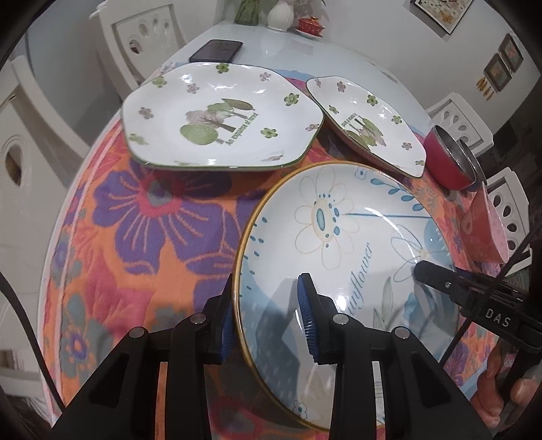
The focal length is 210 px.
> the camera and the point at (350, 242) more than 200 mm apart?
no
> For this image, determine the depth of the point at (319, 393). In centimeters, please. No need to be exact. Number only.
9
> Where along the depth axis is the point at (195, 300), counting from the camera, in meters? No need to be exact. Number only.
0.12
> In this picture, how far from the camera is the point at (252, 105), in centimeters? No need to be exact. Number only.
21
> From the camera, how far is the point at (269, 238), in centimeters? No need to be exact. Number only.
13
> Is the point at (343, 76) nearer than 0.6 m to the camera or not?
yes
